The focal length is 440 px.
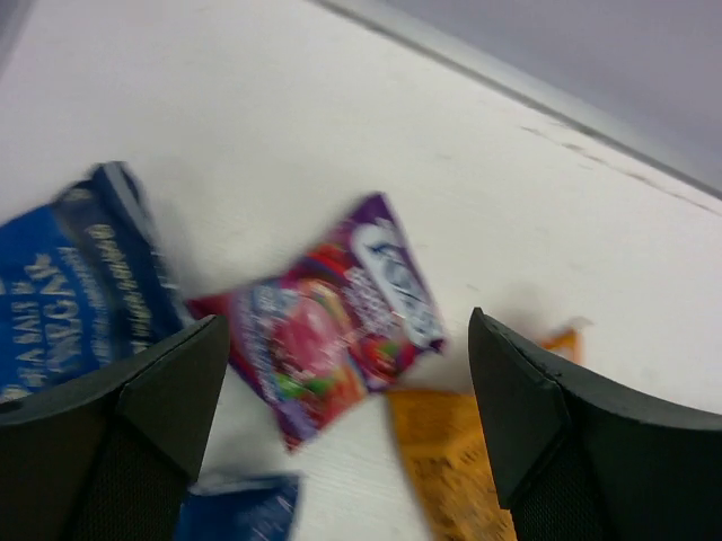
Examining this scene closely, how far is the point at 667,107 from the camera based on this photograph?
37.6 centimetres

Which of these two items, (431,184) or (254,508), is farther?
(431,184)

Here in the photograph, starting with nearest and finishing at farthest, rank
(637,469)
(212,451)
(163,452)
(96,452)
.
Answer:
(637,469) → (96,452) → (163,452) → (212,451)

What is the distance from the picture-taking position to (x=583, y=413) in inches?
2.96

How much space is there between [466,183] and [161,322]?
24.8cm

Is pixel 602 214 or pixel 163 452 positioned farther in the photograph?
pixel 602 214

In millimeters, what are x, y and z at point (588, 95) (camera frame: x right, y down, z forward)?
(194, -157, 383)

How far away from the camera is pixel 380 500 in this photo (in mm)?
332

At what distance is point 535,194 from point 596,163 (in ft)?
0.226

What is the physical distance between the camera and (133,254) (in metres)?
0.245

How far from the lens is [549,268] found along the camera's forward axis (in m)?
0.372

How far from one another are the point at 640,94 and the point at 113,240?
418 millimetres

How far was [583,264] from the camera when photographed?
379 millimetres

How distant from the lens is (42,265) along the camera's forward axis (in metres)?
0.244

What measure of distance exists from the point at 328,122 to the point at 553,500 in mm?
306

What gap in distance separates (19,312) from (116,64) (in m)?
0.183

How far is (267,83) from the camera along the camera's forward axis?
0.329 metres

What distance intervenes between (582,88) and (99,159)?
0.389 meters

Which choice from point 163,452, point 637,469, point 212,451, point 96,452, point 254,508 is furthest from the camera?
point 212,451

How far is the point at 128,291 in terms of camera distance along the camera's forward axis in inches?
9.71

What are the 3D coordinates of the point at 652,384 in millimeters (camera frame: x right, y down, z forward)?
(254, 99, 389)

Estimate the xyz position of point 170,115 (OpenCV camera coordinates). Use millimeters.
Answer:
(-142, -114, 313)

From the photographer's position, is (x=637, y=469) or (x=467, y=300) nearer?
(x=637, y=469)
